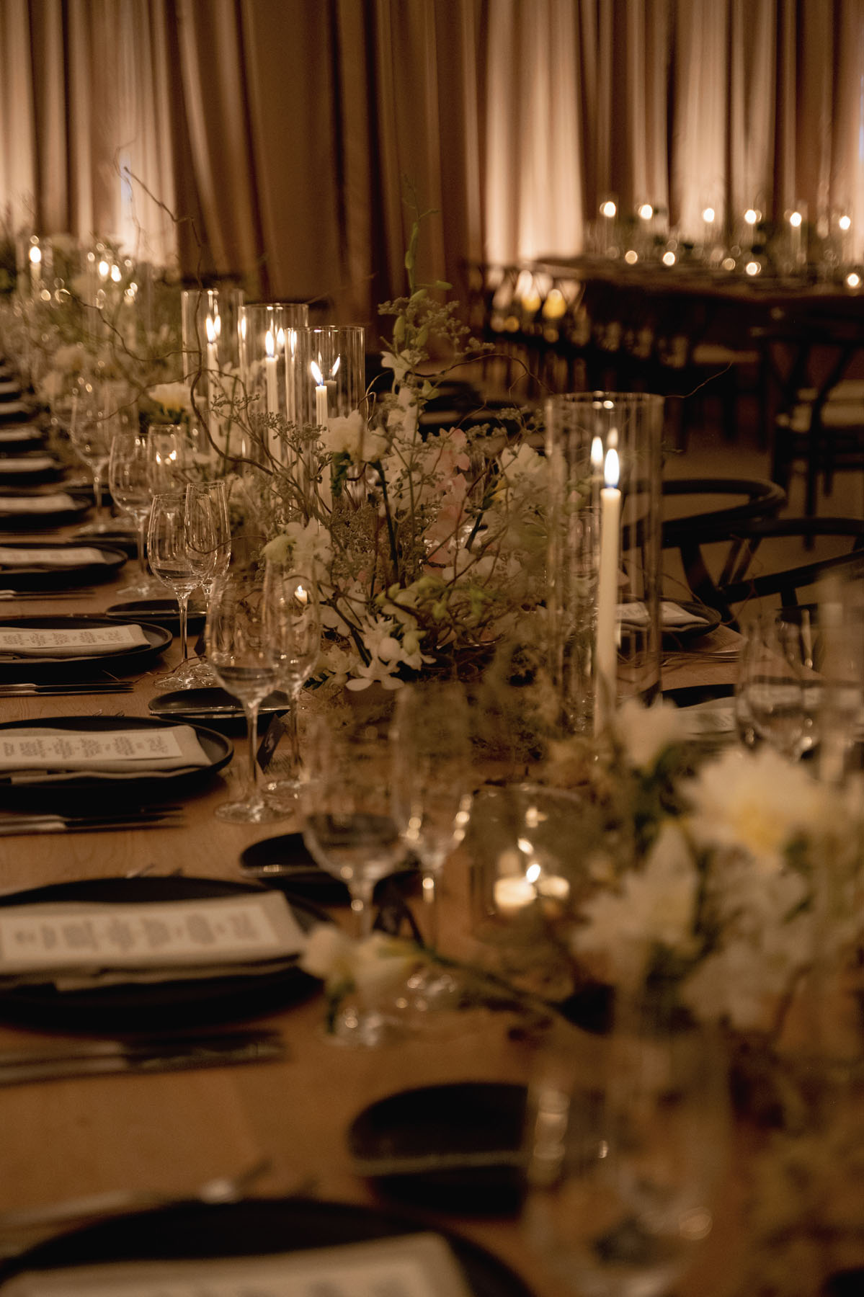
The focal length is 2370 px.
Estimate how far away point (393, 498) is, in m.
2.182
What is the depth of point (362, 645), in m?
2.152
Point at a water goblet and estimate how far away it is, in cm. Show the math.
Location: (429, 780)
Opposite edges: (429, 684), (432, 946)
Size in the image = √((432 − 429)² + (946 − 684)²) = 262 px
True size ≈ 17.6 cm
Distance = focal length × true size ÷ size in the image = 2370 × 17.6 ÷ 262 = 159.2 cm
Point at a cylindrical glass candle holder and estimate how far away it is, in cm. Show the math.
Location: (604, 553)
Opposite edges: (601, 732), (606, 392)
Size in the image = √((606 − 601)² + (732 − 392)²) = 340 px
True size ≈ 28.2 cm
Distance = focal length × true size ÷ size in the image = 2370 × 28.2 ÷ 340 = 196.6 cm
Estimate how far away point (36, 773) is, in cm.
206.8
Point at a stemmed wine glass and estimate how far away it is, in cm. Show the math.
Location: (353, 838)
Opposite edges: (337, 719), (366, 1043)
Size in the image = √((366 − 337)² + (1043 − 719)²) = 325 px
True size ≈ 22.0 cm
Distance = focal length × true size ÷ size in the image = 2370 × 22.0 ÷ 325 = 160.4 cm
